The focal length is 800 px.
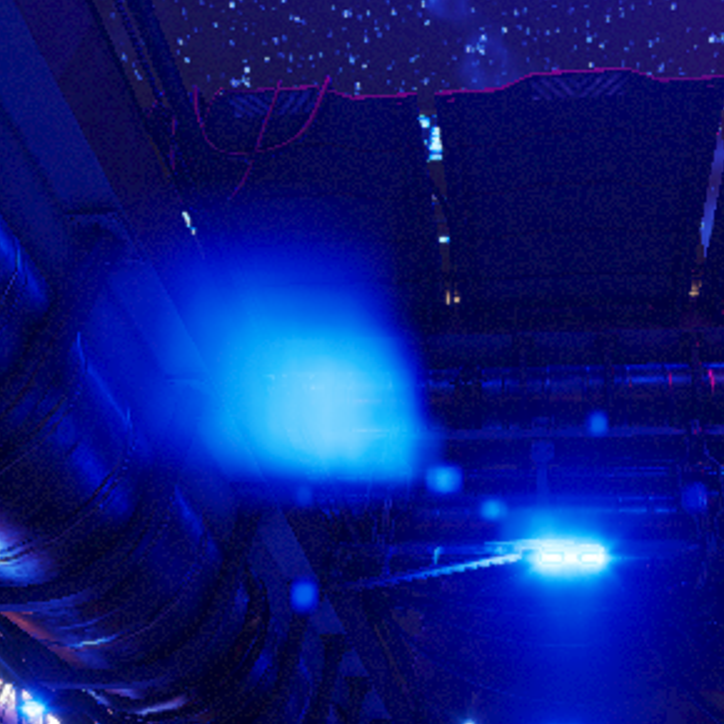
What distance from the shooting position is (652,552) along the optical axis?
36.9 feet

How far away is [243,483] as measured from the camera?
7634 millimetres

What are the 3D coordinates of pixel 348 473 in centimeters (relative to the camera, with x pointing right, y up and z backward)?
(-20, -207, -1462)

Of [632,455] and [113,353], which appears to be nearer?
[113,353]

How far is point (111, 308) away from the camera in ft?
20.5

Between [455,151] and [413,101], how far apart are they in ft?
3.04

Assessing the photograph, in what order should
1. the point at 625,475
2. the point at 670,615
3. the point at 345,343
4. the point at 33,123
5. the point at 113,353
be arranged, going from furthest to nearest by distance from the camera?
the point at 345,343 → the point at 625,475 → the point at 670,615 → the point at 113,353 → the point at 33,123

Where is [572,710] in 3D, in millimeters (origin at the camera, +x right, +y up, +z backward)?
(6432, -10616, -22461)

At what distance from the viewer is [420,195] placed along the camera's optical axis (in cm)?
1355

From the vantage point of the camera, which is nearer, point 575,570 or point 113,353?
point 113,353

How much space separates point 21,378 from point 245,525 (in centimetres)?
316

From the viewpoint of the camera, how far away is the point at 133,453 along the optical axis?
19.5ft

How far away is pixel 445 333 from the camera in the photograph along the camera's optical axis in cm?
1493

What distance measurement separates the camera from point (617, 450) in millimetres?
13875

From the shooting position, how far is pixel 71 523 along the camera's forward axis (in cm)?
551

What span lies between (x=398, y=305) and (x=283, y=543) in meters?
7.48

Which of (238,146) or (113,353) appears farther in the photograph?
(238,146)

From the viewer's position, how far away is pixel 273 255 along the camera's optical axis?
14876 mm

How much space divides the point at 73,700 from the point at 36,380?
14.7 ft

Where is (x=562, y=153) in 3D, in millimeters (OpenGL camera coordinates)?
(3124, 3098, -12537)

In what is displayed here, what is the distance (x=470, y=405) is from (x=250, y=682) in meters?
7.39

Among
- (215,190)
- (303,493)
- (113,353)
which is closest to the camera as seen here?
(113,353)

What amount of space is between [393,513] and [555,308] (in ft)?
15.8
